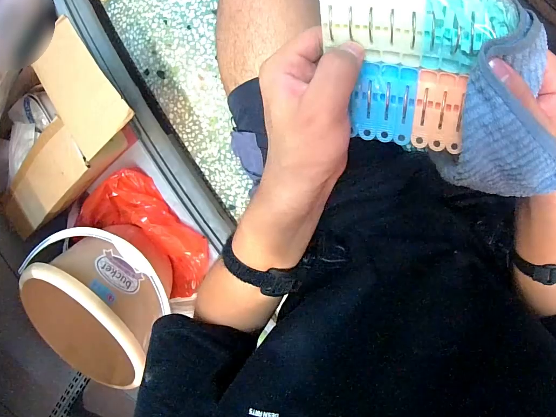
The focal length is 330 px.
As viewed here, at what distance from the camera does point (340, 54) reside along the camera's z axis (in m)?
0.175

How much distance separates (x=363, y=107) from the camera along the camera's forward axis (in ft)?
0.704

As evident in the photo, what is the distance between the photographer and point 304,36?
0.207 m

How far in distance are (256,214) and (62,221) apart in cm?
65.9

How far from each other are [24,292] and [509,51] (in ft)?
3.255

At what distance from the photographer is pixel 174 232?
2.425 feet

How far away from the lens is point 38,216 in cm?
62.8

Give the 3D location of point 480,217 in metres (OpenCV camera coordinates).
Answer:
(0.220, 0.010, 0.313)

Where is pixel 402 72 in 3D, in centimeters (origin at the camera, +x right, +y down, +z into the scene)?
(7.9, -8.9, 19.1)

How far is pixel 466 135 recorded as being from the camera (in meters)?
0.172

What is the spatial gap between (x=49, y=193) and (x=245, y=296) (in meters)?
0.552

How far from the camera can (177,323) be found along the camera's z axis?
31.6cm

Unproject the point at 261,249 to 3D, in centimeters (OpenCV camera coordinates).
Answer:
(-1.4, 3.4, 27.2)

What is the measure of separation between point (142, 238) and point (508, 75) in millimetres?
778

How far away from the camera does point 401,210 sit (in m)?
0.340

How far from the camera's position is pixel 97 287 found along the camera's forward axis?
55.9 centimetres

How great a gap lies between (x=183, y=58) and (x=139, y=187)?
327 millimetres
